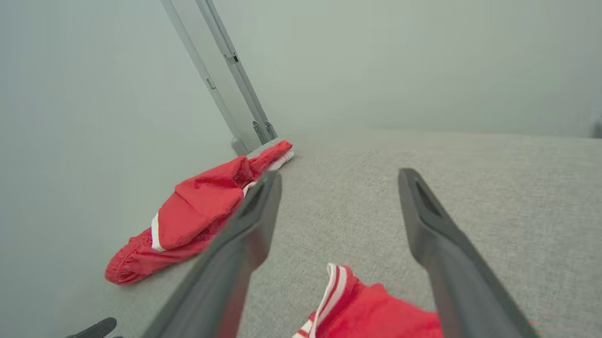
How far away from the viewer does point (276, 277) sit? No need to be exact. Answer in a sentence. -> From the lens, point (276, 277) is about 29 centimetres away.
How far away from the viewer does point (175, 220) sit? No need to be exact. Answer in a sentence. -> From the lens, point (175, 220) is about 38 centimetres away.
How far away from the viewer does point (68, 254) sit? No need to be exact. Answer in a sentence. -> From the lens, point (68, 254) is about 76 centimetres away.
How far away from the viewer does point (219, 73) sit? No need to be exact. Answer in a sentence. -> From the lens, point (219, 73) is about 103 centimetres away.
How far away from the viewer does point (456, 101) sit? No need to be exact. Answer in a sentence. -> From the lens, point (456, 101) is about 63 centimetres away.
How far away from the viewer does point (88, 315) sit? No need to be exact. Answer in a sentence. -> From the lens, point (88, 315) is about 39 centimetres away.
